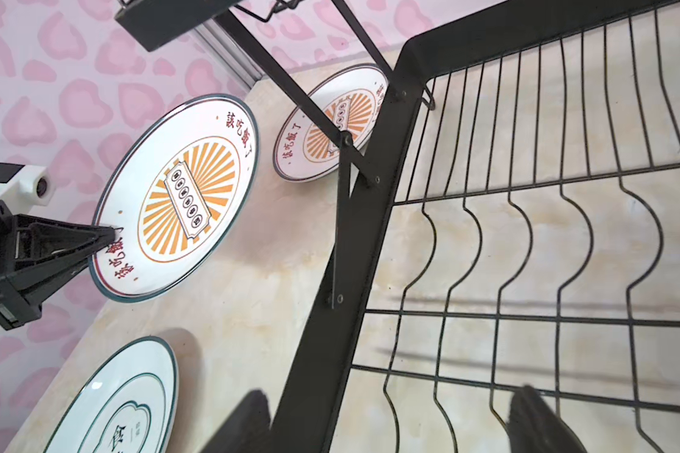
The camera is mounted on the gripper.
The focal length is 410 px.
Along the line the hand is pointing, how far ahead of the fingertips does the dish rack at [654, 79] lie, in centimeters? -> Something like 23.7 centimeters.
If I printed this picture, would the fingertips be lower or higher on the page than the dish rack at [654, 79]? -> In the picture, the fingertips appear lower than the dish rack at [654, 79].
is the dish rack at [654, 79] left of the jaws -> no
